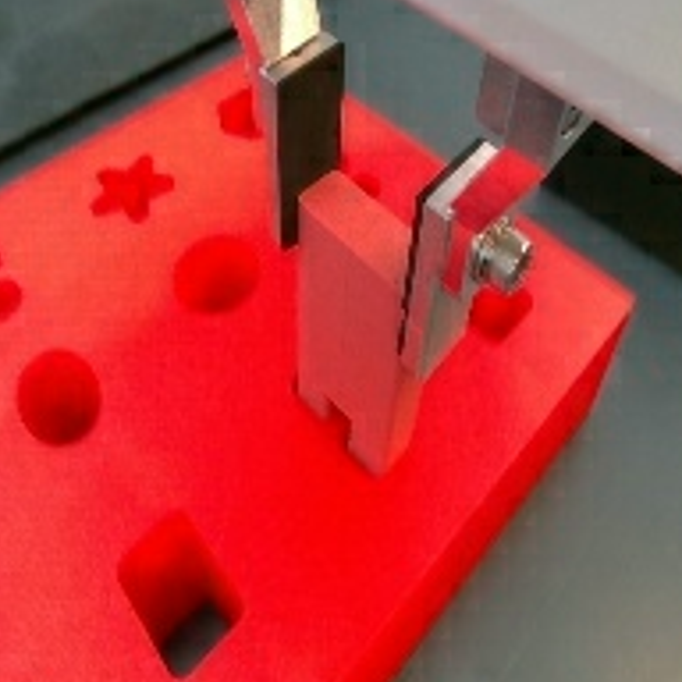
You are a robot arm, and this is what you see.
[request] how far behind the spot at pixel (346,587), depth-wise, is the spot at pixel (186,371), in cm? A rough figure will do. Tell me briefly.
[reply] By about 4 cm.
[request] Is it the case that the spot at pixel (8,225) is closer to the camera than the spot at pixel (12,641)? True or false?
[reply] false
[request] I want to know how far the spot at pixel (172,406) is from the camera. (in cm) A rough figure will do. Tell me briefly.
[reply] Approximately 19 cm.
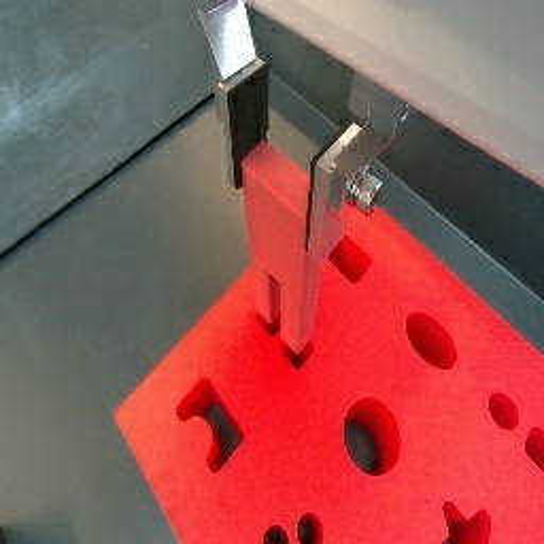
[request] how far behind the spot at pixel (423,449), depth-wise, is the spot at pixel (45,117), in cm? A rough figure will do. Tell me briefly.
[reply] By about 13 cm.
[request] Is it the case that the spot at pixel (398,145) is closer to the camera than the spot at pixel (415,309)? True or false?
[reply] false
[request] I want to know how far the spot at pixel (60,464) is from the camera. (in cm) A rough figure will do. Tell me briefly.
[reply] Approximately 25 cm.
